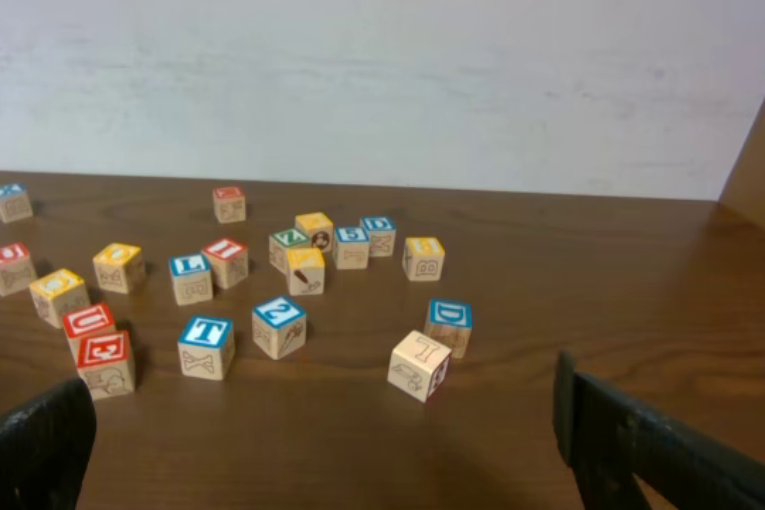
A puck slides from the blue-faced cube at 206,346 horizontally toward the left border of the image. Will it go over the image's central vertical line?
no

Should a rope on the blue-faced cube at 206,346 be pulled leftwards to centre it in the frame?
no

Using the usual image convention with the origin at the top-left corner, which has a greater row index: the ball block at 190,268 or the blue-faced cube at 206,346?
the blue-faced cube

